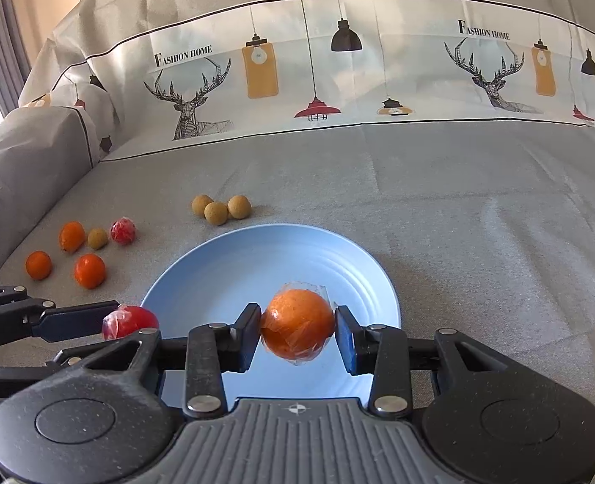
Is the camera more than 60 cm away from the point at (x=524, y=196)?
(A) Yes
(B) No
B
Is the point at (x=206, y=246) located more distant from the camera compared to the point at (x=524, y=172)?
(A) Yes
(B) No
B
From this vantage point, how far off is the point at (x=528, y=283)?
(A) 69.4 cm
(B) 122.0 cm
(C) 22.4 cm
(D) 39.4 cm
C
What distance separates the point at (x=206, y=246) from the point at (x=524, y=172)?
(A) 83.3 cm
(B) 40.3 cm
B
What distance is the point at (x=276, y=273) from the camera at?
(A) 27.5 cm
(B) 16.0 cm
A
What depth would a depth sensor at the camera report for the point at (x=290, y=142)?
(A) 46.9 cm
(B) 91.9 cm
A
What's the z-distance of the point at (x=243, y=44) from the camera?
(A) 108.6 cm
(B) 52.2 cm
B
